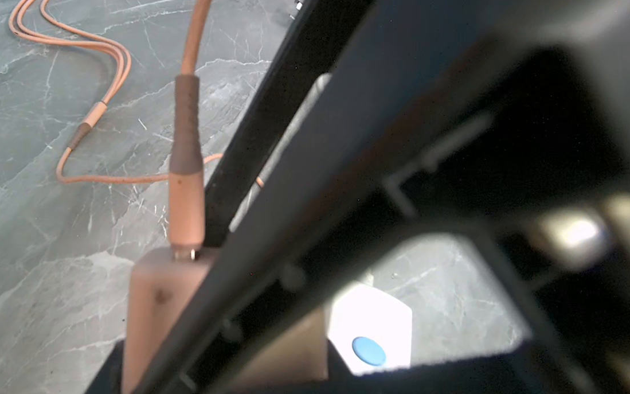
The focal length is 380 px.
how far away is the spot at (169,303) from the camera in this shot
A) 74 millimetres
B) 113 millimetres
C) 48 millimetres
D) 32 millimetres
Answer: A)
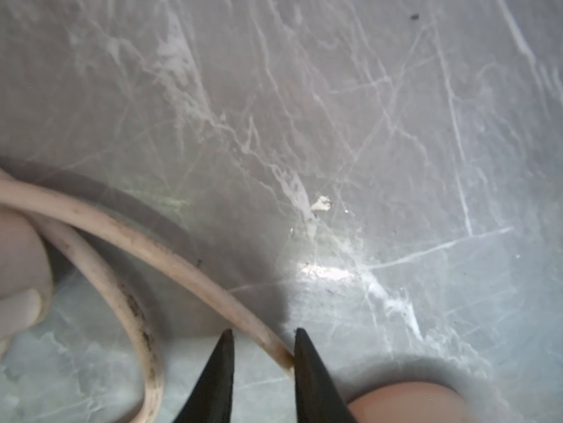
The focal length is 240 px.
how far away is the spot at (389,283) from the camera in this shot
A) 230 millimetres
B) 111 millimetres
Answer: B)
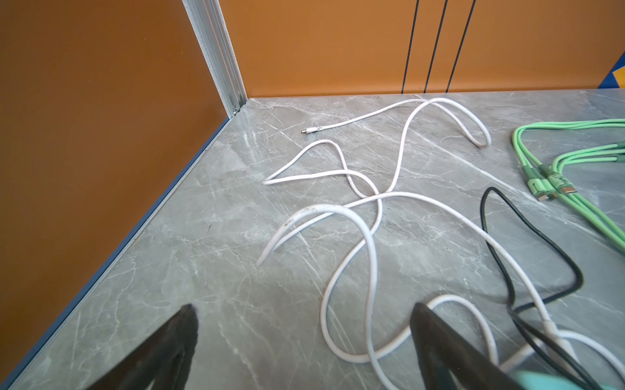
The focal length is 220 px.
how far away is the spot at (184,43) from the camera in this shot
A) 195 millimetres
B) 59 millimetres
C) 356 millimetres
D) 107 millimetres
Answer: C)
